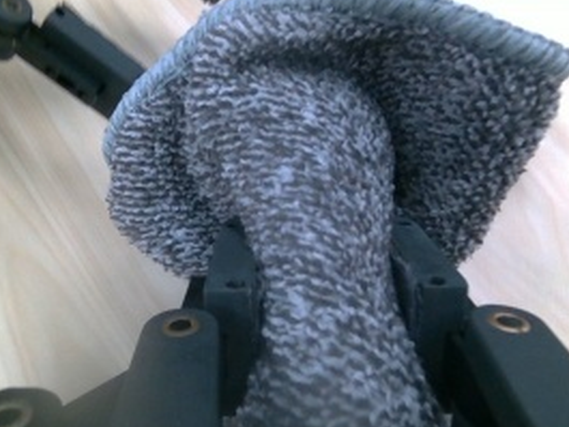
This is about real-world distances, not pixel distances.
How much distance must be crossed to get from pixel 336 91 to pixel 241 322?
0.05 meters

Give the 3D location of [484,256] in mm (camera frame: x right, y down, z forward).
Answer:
(76, 17, 180)

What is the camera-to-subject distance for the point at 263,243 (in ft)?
0.26

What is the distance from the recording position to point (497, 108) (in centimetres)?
8.3

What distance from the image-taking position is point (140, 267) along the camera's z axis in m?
0.17

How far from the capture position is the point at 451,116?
0.09 meters

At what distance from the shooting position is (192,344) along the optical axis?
6.3 cm

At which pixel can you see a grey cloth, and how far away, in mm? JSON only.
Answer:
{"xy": [336, 159], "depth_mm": 83}

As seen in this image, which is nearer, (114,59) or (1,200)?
(114,59)

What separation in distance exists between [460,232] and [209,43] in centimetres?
6.3

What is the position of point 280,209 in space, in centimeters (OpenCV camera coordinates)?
(-0.1, -0.1, 7.9)

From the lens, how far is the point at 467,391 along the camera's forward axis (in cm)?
6.8

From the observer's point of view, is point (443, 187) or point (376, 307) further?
point (443, 187)

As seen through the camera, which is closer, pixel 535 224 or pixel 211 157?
pixel 211 157

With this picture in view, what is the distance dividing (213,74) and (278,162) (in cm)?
2.0

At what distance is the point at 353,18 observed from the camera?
0.268 ft

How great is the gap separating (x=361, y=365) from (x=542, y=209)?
0.511 ft

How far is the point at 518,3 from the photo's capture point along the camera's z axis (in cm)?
24.9
